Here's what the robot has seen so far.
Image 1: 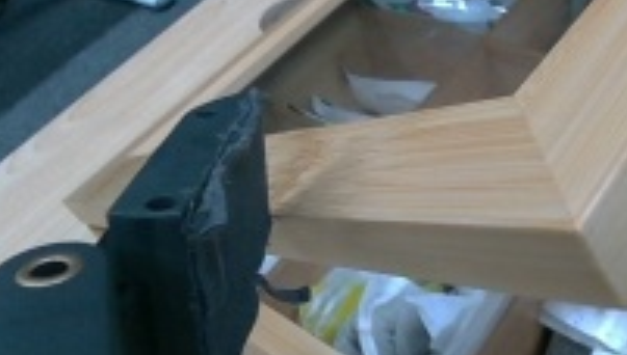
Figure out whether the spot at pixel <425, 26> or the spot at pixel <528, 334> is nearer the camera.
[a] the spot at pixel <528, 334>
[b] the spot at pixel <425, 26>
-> a
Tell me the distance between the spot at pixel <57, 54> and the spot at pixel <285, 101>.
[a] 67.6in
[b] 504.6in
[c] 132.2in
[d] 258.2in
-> a
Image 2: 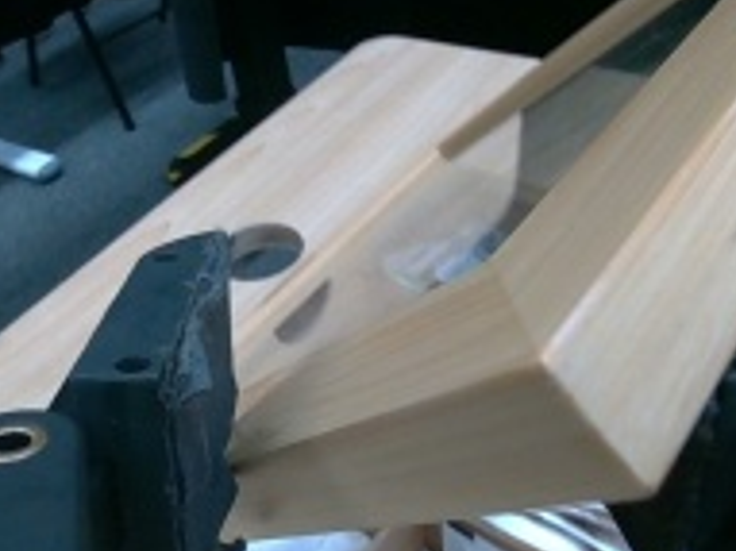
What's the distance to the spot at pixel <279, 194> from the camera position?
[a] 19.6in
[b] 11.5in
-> a
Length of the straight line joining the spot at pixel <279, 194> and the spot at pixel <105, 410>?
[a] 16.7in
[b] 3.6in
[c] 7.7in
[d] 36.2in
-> a
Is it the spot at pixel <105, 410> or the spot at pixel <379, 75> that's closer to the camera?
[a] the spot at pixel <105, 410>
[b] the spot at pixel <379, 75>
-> a
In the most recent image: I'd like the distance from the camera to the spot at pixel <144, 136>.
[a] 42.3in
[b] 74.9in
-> b
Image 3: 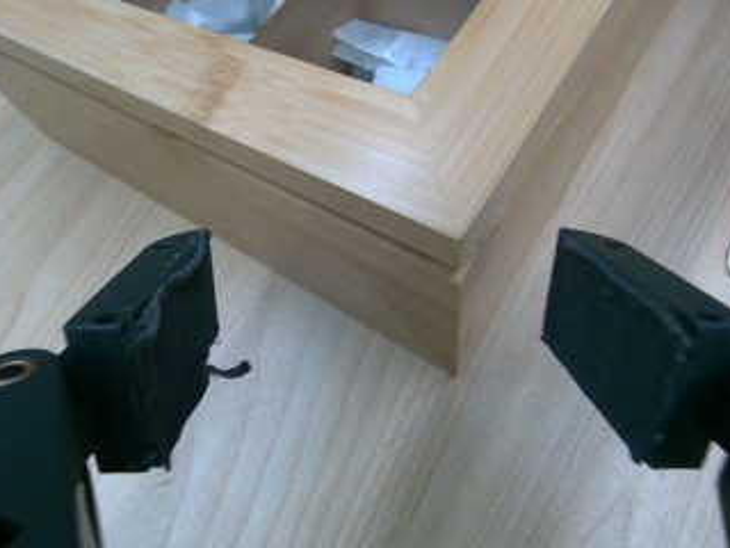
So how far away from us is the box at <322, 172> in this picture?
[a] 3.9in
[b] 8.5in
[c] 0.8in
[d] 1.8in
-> a
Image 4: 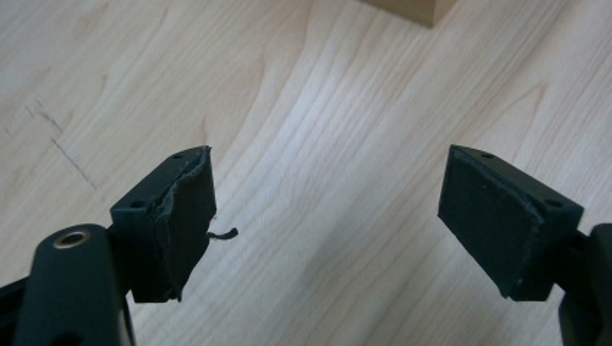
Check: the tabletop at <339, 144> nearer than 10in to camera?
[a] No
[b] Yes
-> b
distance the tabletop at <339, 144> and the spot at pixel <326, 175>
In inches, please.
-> 0.6in
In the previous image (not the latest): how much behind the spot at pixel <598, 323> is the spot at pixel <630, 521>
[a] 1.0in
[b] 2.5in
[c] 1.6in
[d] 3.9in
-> b
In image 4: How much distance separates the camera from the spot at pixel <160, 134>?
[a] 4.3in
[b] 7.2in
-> b
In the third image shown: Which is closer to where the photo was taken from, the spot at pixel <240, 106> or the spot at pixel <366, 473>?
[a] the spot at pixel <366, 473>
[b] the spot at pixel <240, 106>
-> b
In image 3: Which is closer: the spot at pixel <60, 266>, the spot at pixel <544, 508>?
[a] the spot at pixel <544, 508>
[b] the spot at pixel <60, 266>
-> a
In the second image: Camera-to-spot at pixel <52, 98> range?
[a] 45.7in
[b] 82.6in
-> b
